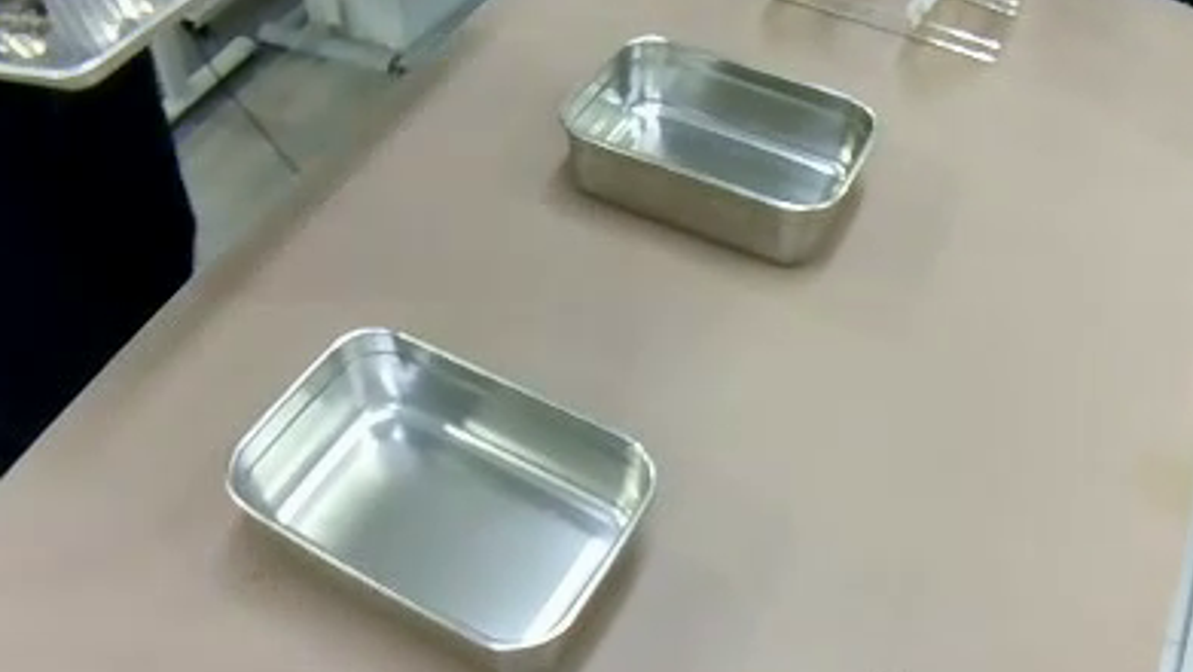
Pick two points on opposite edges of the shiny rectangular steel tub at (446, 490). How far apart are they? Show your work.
Actual size ~ 18.0 cm
Edge pixels: (291, 388), (601, 578)
Size in the image = sqrt((601 - 291)**2 + (578 - 388)**2) = 364 px
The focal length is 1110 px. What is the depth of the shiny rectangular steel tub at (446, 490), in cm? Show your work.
Depth = focal length * actual size / size in the image = 1110 * 18.0 / 364 = 54.9 cm
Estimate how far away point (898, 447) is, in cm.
57.7
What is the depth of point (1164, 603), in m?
0.51
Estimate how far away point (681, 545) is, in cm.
54.2
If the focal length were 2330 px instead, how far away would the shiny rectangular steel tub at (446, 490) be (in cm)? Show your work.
Depth = focal length * actual size / size in the image = 2330 * 18.0 / 364 = 115.2 cm
